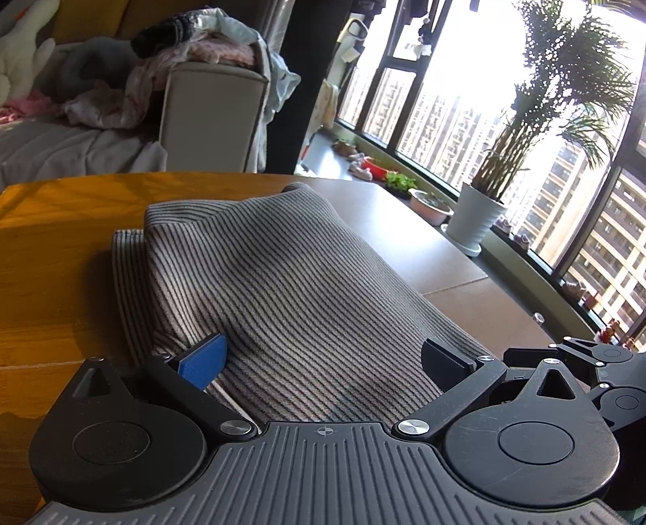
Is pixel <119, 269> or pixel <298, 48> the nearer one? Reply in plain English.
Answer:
Should be pixel <119, 269>.
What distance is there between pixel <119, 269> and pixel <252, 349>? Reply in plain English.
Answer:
About 0.109m.
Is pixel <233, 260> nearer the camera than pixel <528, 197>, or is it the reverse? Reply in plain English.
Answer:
The closer one is pixel <233, 260>.
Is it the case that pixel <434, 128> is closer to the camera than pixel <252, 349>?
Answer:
No
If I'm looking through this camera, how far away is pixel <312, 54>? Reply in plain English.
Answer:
Roughly 1.025m.
